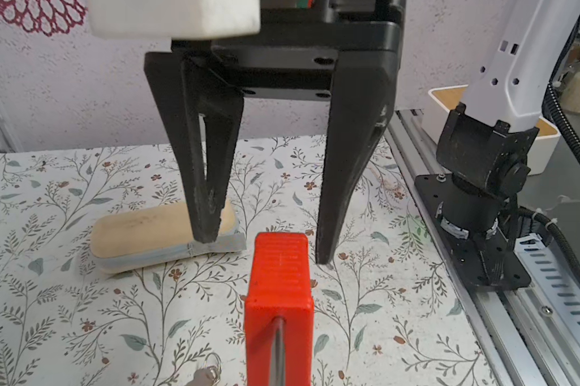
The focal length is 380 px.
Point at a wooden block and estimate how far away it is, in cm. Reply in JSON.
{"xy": [162, 236], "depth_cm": 45.4}
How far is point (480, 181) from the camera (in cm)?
39.9
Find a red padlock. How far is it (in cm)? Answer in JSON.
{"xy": [278, 312], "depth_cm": 11.0}
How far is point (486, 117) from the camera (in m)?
0.38
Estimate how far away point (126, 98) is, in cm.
71.1
